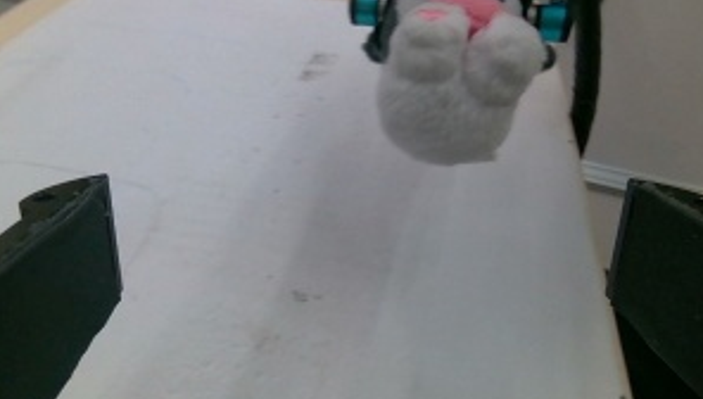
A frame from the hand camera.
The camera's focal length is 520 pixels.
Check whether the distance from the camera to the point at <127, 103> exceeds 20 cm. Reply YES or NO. YES
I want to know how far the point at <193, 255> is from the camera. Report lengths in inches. 11.7 in from the camera.
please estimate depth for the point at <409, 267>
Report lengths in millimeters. About 305 mm from the camera.
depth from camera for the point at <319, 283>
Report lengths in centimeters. Looks like 29.1 cm.
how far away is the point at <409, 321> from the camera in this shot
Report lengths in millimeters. The camera is 279 mm from the point at <409, 321>.
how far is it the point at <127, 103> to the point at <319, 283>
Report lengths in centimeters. Close to 23.0 cm.
